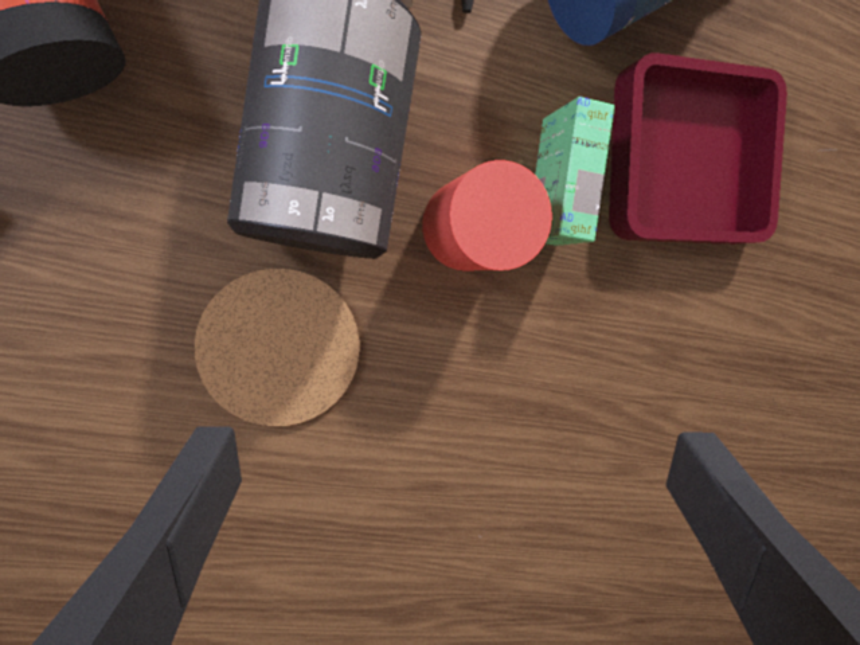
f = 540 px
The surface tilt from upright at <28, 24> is 80 deg.
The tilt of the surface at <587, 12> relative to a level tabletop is 90 deg.
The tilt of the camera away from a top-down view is 15 deg.
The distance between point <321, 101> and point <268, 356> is 0.14 m.
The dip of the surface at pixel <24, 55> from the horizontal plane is 88 deg.
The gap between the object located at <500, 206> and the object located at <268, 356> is 0.06 m.
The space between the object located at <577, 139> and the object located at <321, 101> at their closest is 0.09 m.
